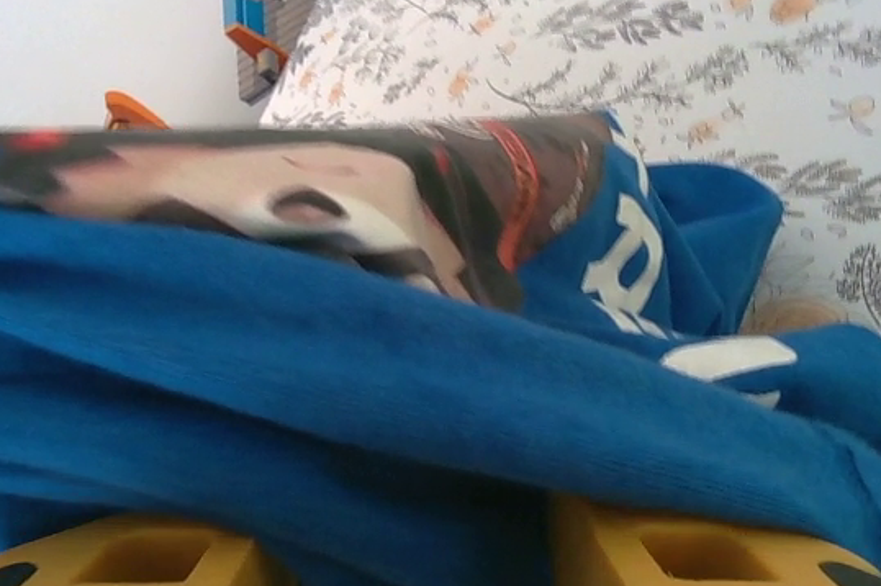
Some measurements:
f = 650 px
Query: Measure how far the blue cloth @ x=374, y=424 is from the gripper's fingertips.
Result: 3.5 cm
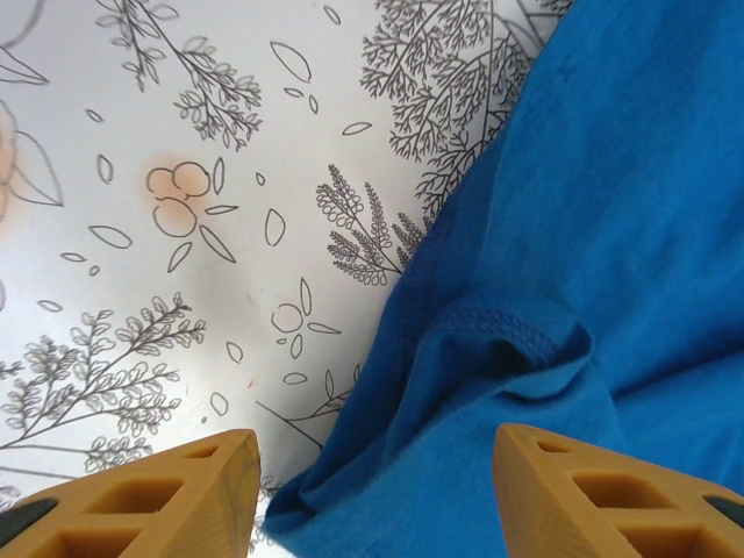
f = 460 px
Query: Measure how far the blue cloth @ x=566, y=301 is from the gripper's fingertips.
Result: 8.4 cm
